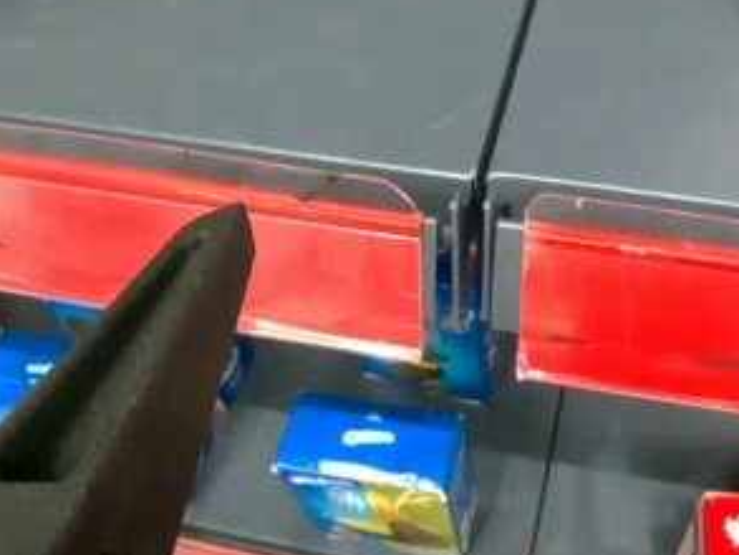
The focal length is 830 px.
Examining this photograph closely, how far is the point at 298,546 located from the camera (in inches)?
21.42

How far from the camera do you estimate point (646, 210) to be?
172mm

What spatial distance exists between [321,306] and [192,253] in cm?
10.1

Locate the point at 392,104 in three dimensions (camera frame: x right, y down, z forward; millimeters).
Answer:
(6, -43, 203)

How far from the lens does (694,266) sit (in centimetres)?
16.7

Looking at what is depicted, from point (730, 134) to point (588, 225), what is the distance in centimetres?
4.1

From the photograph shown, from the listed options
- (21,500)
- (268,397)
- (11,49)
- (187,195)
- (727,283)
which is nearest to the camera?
(21,500)

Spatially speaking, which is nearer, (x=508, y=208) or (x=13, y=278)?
(x=508, y=208)

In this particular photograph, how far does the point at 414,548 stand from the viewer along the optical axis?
0.53 metres

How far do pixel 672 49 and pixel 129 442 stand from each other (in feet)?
0.54

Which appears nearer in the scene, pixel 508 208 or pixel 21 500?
pixel 21 500

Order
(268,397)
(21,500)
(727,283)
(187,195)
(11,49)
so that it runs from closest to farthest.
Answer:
1. (21,500)
2. (727,283)
3. (187,195)
4. (11,49)
5. (268,397)

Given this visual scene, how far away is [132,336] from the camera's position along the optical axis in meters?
0.10

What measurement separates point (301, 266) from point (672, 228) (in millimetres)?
89

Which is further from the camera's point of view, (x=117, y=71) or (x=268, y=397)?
(x=268, y=397)

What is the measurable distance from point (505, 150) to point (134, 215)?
0.304 feet

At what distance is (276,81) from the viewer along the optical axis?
0.21m

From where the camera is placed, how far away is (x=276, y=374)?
0.61 meters

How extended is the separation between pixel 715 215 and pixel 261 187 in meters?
0.11

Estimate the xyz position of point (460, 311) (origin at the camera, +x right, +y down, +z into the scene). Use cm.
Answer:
(2.3, 0.8, 20.1)

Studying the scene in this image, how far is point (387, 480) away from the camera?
0.45 m

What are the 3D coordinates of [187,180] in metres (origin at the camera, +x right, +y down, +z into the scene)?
(-0.043, -0.024, 0.210)

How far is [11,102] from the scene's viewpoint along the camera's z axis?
0.747 ft
